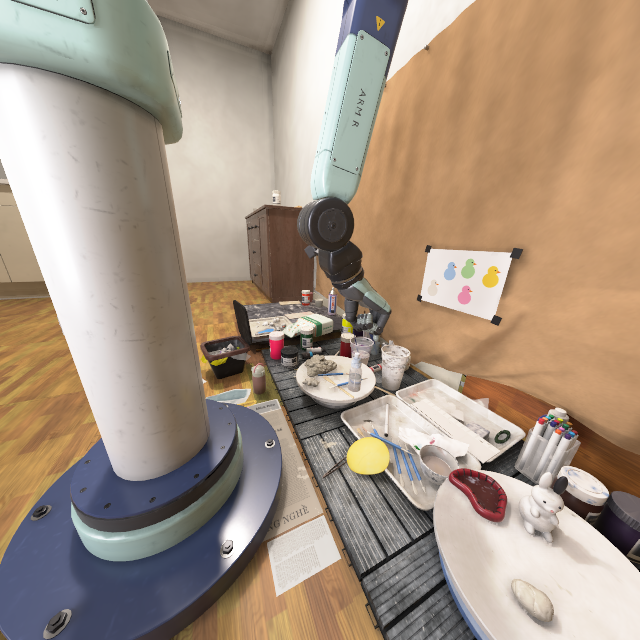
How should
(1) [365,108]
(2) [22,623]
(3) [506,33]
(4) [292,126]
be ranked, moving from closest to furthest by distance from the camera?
(1) [365,108], (2) [22,623], (3) [506,33], (4) [292,126]

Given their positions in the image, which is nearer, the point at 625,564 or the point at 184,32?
the point at 625,564

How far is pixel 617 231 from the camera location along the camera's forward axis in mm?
493

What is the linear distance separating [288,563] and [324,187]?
626mm

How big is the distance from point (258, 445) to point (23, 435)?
688 millimetres

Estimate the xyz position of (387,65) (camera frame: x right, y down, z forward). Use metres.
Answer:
(0.082, -0.309, 0.276)

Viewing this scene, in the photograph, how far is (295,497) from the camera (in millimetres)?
513

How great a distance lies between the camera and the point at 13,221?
5.836 ft

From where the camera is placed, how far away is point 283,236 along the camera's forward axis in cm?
185.5

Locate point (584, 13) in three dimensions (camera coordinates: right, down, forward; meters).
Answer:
(0.580, -0.672, 0.499)

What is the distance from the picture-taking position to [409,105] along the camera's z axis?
3.067 ft

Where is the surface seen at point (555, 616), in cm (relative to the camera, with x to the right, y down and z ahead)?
(30.7, 38.7, 29.7)

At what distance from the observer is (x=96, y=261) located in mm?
285

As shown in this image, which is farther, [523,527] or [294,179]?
[294,179]

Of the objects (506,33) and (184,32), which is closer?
(506,33)

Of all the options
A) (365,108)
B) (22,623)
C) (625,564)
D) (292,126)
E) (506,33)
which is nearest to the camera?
(365,108)

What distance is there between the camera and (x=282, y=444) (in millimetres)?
645

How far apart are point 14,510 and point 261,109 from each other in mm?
3599

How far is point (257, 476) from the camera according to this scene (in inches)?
20.06

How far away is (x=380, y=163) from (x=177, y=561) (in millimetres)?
1500

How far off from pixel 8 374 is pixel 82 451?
71.5 centimetres

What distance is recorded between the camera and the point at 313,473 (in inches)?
22.10

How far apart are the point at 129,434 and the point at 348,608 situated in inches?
17.53
